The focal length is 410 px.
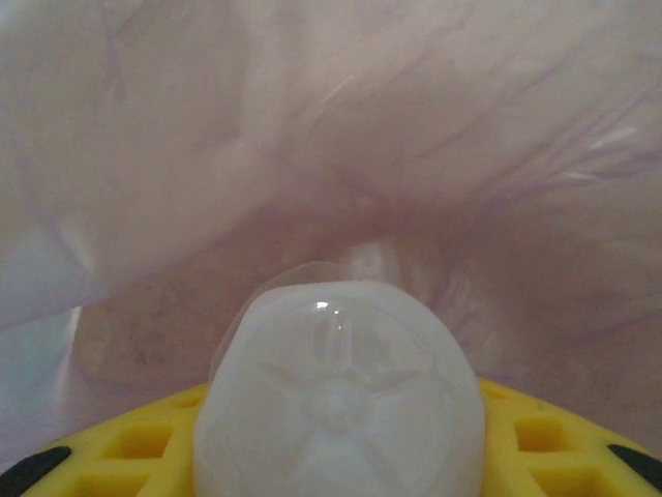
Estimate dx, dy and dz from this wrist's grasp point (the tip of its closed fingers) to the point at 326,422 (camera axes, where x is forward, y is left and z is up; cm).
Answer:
(-3.3, 0.2, 0.9)

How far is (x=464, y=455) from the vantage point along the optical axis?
0.198ft

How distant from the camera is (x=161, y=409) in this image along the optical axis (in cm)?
7.4

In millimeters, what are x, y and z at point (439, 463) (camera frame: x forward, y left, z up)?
(59, -16, -31)

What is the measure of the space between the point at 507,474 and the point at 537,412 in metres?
0.02

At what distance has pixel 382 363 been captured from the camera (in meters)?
0.07

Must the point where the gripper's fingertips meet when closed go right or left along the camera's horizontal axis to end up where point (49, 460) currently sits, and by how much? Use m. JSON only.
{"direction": "left", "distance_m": 0.043}

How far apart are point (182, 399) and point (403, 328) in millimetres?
44

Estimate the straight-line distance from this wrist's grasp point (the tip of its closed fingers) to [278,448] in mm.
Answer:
33

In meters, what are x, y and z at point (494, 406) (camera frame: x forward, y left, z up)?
(0.072, -0.029, -0.028)

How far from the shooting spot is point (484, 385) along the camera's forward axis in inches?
3.13

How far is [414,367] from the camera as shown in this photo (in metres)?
0.07

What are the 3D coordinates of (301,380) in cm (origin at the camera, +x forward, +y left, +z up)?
(6.4, 0.5, -2.1)

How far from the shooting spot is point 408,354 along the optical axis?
67 millimetres

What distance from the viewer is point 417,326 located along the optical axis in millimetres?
71

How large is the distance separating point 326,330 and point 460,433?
2.8 cm

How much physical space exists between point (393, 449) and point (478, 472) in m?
0.01

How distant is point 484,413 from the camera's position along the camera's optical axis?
2.68 inches

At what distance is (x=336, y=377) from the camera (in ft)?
0.21
